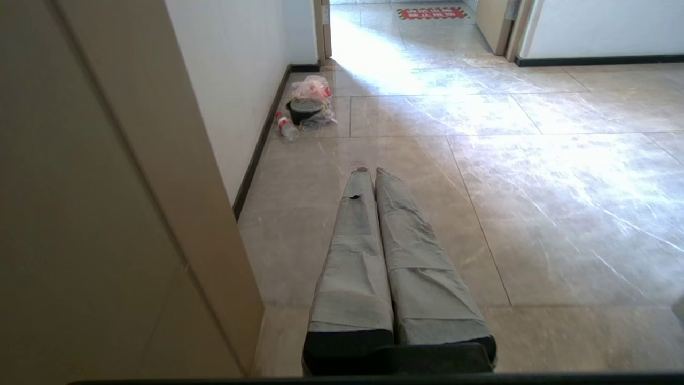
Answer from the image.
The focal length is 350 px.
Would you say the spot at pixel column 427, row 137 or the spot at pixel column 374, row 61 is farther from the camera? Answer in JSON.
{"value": "spot at pixel column 374, row 61"}
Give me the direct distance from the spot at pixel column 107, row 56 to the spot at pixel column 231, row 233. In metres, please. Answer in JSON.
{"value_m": 0.39}
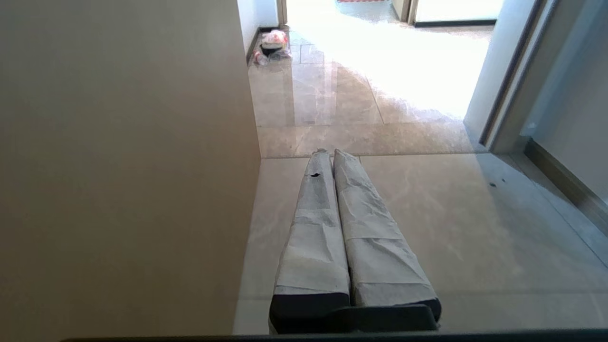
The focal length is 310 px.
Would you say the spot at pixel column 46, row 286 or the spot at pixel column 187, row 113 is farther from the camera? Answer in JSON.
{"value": "spot at pixel column 187, row 113"}
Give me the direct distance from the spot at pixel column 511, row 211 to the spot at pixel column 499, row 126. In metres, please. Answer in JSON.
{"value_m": 0.36}
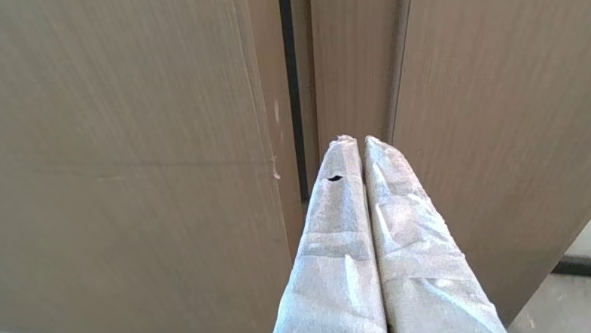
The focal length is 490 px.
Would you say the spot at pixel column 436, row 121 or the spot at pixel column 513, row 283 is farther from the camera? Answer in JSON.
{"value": "spot at pixel column 513, row 283"}
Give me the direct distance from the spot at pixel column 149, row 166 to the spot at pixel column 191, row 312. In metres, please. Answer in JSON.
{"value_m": 0.27}
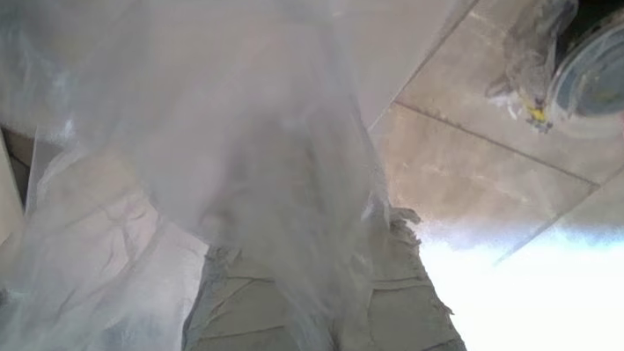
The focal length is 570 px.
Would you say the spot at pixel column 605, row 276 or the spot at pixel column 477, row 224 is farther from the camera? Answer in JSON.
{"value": "spot at pixel column 605, row 276"}
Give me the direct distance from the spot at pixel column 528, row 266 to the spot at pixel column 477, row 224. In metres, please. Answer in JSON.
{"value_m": 0.19}
